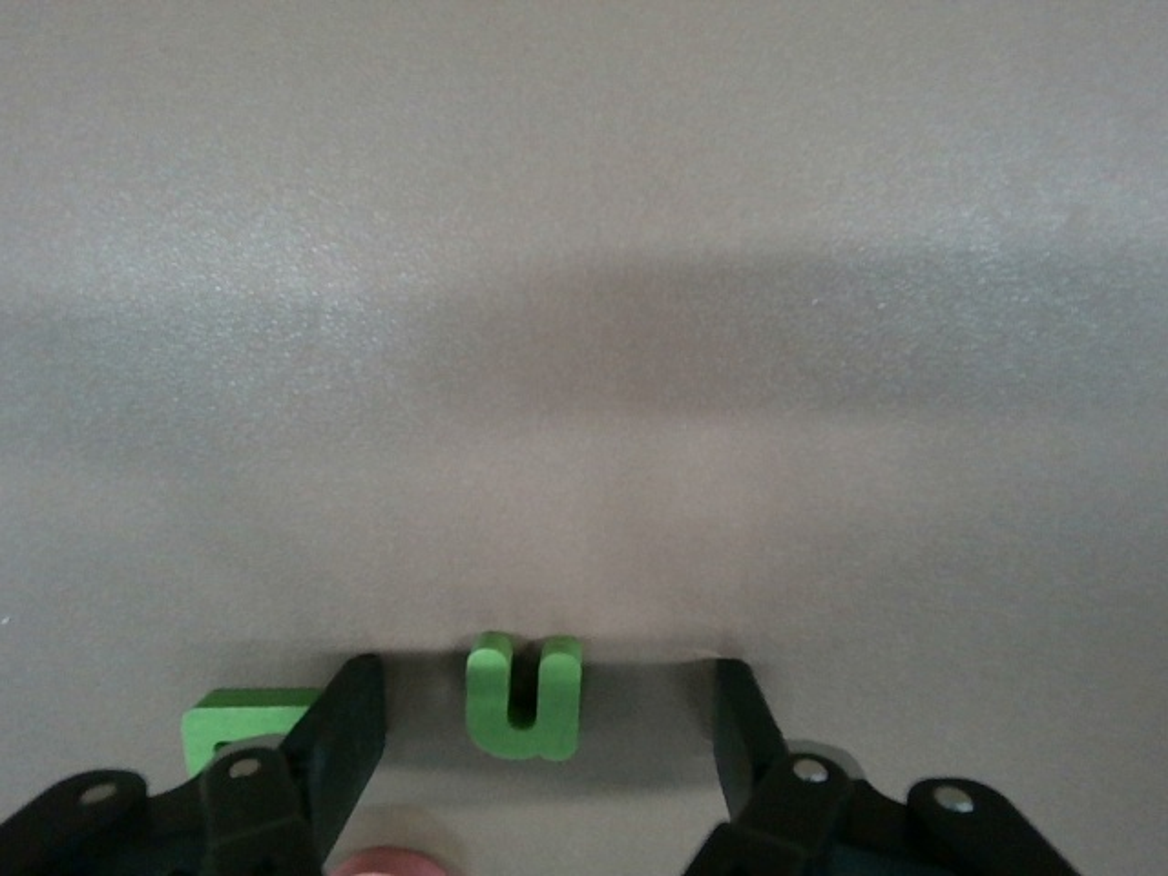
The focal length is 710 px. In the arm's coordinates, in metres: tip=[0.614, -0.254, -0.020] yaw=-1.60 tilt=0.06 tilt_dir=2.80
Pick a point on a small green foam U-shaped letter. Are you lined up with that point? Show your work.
Small green foam U-shaped letter: at (524, 740)
Spot straight below the gripper: (545, 713)
Offset right in the image ≈ -0.003 m
Offset up in the image ≈ 0.004 m
Image right, in the arm's axes = (cos(yaw), sin(yaw)) = (cos(-1.60), sin(-1.60)) = (-0.029, -1.000)
Image up, in the arm's axes = (-sin(yaw), cos(yaw)) = (1.000, -0.029)
Move = offset right · image right + offset up · image up = -0.003 · (-0.029, -1.000) + 0.004 · (1.000, -0.029) = (0.004, 0.003) m
Target = tip + move = (0.614, -0.254) + (0.004, 0.003) = (0.618, -0.251) m
Distance to move = √(0.004² + 0.003²) = 0.005 m
Lined up (within 0.02 m)? 0.005 < 0.02, so yes
